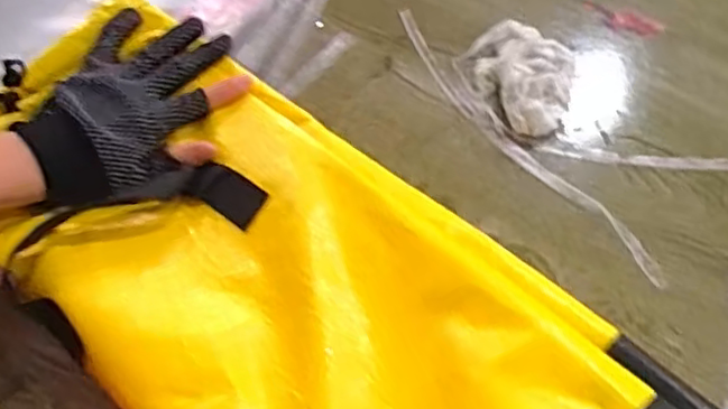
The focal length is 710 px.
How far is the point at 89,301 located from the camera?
1.423 ft

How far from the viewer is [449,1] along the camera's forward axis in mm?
585

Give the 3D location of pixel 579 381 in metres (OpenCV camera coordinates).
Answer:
(0.111, 0.091, 0.364)

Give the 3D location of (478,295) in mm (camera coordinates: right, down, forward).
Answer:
(65, 51, 403)

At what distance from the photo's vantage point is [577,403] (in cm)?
35.9

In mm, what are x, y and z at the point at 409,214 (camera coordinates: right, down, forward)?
(29, 6, 443)

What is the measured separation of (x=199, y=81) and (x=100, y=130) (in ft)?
0.26

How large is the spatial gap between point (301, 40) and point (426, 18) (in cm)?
10.4

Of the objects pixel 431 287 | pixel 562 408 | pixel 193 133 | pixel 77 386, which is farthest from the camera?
pixel 193 133

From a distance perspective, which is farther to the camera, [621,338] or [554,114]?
[554,114]

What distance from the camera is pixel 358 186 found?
464 millimetres

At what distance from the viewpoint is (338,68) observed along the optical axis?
554mm

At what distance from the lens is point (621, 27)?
1.813 feet

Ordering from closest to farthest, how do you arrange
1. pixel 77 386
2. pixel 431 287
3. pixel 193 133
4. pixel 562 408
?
pixel 562 408 → pixel 431 287 → pixel 77 386 → pixel 193 133

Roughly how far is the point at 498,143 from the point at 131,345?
284 millimetres

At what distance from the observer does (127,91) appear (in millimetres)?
518

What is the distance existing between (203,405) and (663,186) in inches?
13.29

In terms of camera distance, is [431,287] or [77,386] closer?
[431,287]

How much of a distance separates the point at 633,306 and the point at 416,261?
0.16m

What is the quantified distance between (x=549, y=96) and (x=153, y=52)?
0.30 meters

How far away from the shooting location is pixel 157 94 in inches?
20.64

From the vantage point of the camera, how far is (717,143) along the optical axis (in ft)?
1.67

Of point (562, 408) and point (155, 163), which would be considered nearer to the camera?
point (562, 408)
